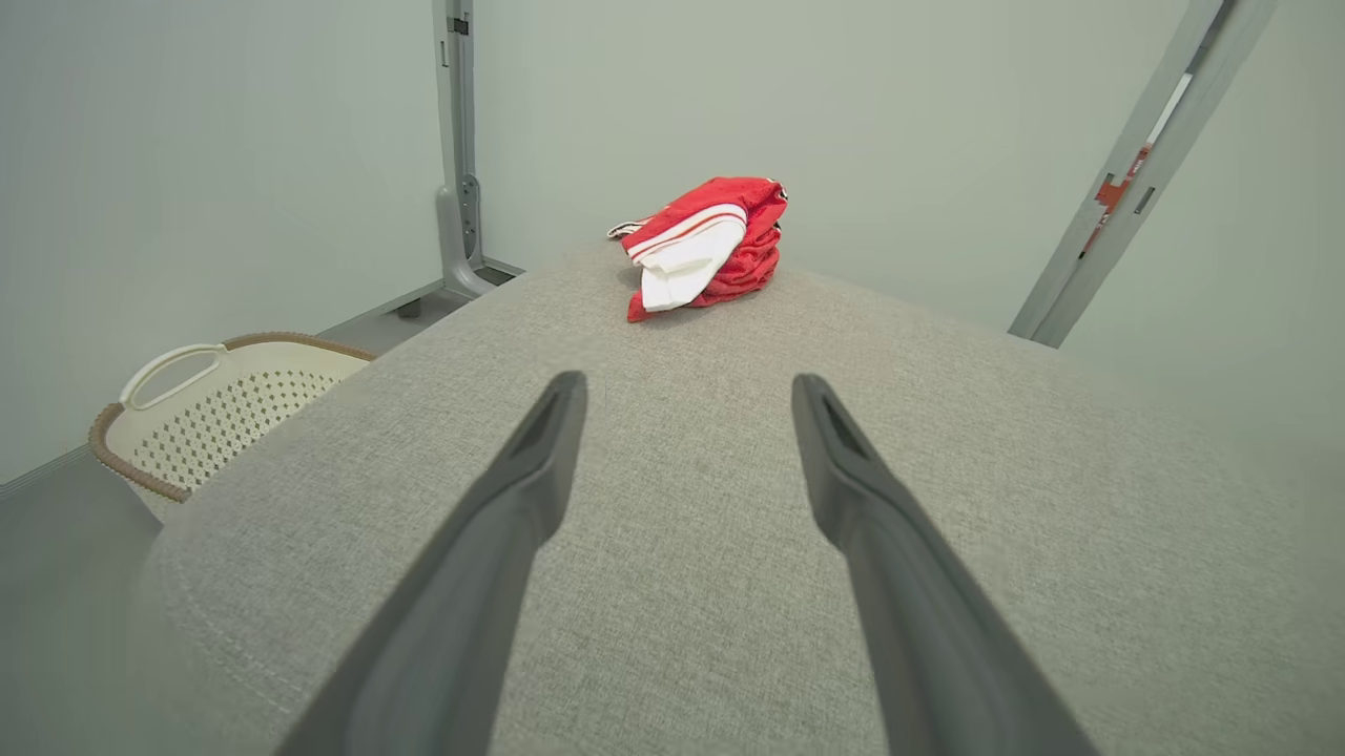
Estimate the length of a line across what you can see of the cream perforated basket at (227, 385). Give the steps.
True span ~ 23.5 cm
Endpoints: (115, 471), (296, 334)
Span in pixels = sqrt((296 - 115)**2 + (471 - 334)**2) = 227 px
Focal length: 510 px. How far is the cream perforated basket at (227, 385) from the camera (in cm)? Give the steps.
Distance = focal length * true span / span in pixels = 510 * 23.5 / 227 = 52.8 cm
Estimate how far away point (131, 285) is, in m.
0.50
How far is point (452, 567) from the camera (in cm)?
6.4
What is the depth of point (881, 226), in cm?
75.8
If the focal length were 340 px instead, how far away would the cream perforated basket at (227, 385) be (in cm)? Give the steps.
Distance = focal length * true span / span in pixels = 340 * 23.5 / 227 = 35.2 cm
